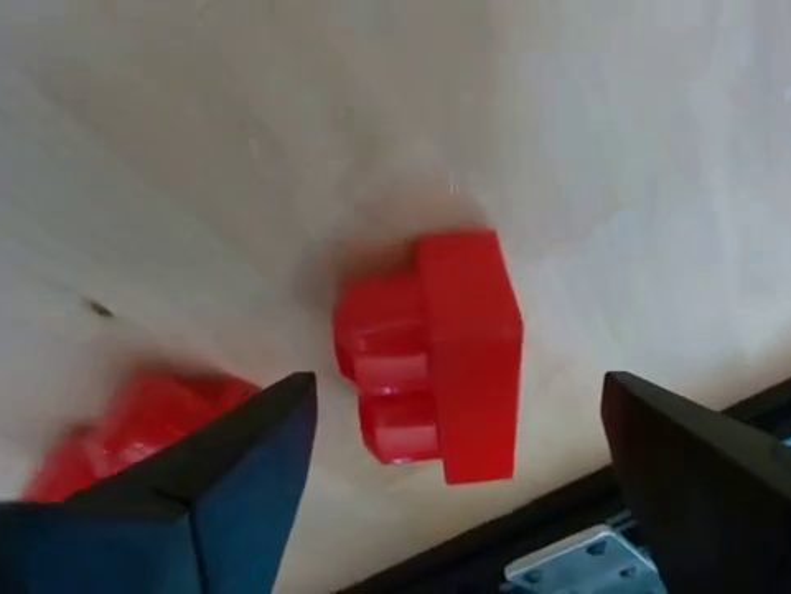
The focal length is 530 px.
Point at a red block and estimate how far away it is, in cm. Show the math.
Position in the image: (430, 358)
Edges: (339, 372), (521, 350)
Span in the image = sqrt((521 - 339)^2 + (372 - 350)^2) = 183 px
True span: about 4.2 cm
Depth = focal length * true span / span in the image = 530 * 4.2 / 183 = 12.2 cm
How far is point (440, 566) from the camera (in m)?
0.255
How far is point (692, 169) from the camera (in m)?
0.133
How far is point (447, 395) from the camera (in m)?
0.121
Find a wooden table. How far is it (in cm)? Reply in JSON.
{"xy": [673, 134], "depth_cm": 12.4}
